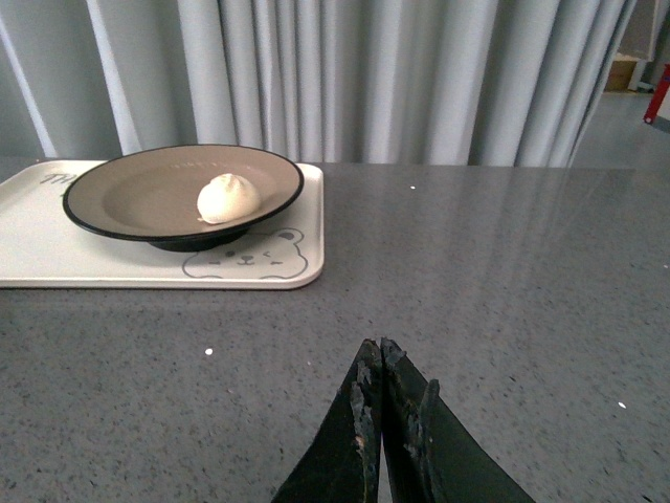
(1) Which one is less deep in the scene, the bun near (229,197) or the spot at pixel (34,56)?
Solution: The bun near (229,197), I think.
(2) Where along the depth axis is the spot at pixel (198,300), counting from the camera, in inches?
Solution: That's 13.7 in.
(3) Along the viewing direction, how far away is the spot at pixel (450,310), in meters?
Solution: Around 0.344 m.
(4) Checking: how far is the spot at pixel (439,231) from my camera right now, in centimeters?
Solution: 46.6 cm.
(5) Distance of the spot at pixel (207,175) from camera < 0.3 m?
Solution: No.
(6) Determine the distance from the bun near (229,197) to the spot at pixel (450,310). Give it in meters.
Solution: 0.217 m
